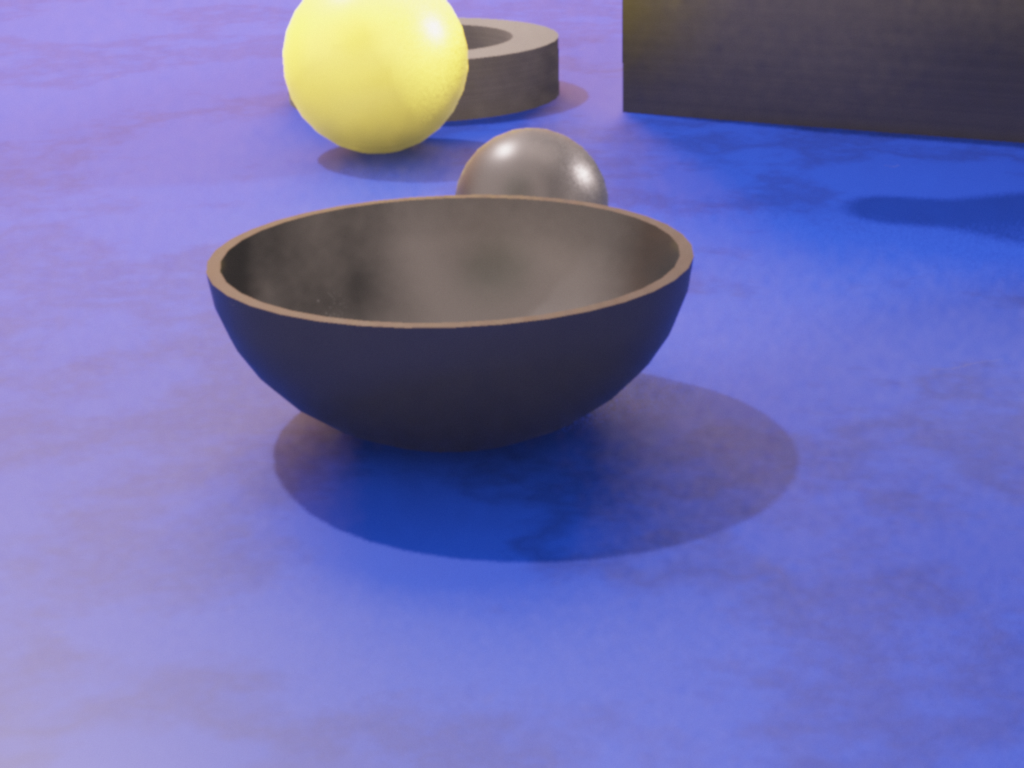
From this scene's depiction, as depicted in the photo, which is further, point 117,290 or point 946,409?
point 117,290

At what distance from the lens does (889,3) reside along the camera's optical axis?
0.676 m

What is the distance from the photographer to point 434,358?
1.184 feet

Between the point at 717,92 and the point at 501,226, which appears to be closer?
the point at 501,226

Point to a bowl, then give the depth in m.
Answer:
[451,282], 0.455 m

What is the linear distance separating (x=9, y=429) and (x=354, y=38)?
0.261 m

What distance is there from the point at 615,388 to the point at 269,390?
0.094 metres

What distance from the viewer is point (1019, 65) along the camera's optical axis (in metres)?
0.662

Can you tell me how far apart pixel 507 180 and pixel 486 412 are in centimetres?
13.4

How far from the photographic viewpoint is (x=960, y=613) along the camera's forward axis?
1.056 ft

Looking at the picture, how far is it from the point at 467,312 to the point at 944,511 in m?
0.138

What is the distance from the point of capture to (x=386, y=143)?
66.0 cm

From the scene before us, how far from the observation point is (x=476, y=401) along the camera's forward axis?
0.369 meters

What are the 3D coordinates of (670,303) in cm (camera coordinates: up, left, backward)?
(1.7, -3.3, -38.6)

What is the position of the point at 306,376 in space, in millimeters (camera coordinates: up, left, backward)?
(2, 41, -374)

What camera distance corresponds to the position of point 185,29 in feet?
3.187

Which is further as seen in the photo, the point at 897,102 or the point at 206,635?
the point at 897,102

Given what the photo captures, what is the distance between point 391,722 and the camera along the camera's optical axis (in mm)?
291
